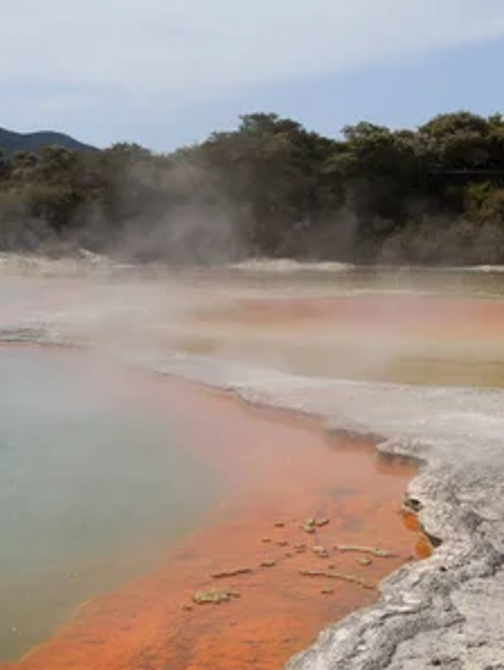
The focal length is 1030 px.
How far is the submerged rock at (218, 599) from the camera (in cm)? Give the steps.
Endpoints: (191, 600), (239, 595)
Physical size ≈ 26.7 cm
Size in pixels = √((239 − 191)² + (600 − 595)²) = 48 px
Depth = focal length × physical size / size in pixels = 1030 × 26.7 / 48 = 572.9 cm
